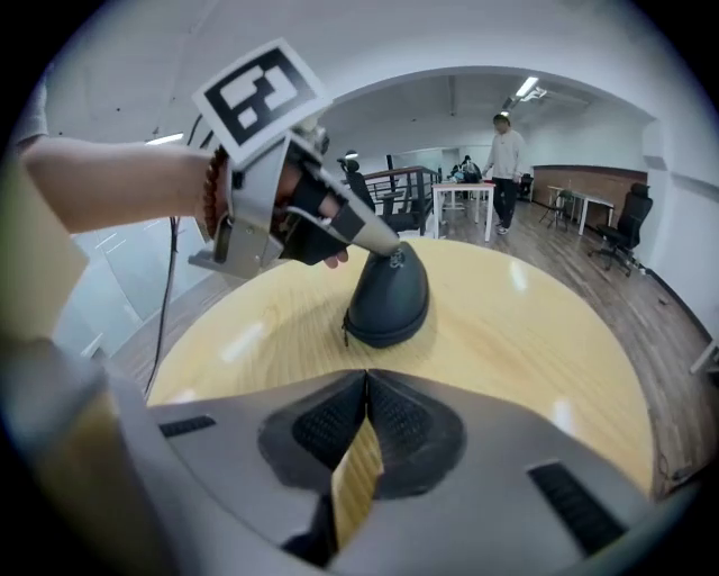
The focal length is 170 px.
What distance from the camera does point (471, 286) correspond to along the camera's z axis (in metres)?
0.197

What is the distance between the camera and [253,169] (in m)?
0.080

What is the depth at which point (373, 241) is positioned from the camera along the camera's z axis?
135mm

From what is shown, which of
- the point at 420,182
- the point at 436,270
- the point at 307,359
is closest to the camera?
the point at 307,359

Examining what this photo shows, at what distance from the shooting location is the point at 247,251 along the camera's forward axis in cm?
10.8

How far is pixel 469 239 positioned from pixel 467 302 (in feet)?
8.283

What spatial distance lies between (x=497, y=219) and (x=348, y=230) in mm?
4066

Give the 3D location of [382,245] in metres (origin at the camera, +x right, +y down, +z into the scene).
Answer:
(0.015, -0.034, 0.142)

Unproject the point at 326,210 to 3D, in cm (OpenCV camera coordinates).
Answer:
(-2.7, -5.3, 11.4)

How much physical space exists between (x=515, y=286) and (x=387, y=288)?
0.582ft

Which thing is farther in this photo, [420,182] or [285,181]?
[420,182]

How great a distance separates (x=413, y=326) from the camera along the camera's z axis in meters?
0.148

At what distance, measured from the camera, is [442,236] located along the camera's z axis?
7.815ft

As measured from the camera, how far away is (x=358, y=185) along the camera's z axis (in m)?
1.636

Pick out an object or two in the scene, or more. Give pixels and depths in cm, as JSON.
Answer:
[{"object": "case", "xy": [388, 296], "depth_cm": 14.5}]

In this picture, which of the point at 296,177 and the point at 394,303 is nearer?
the point at 296,177

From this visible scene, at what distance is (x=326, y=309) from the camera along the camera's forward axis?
210 mm

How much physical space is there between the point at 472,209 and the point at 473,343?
16.257ft
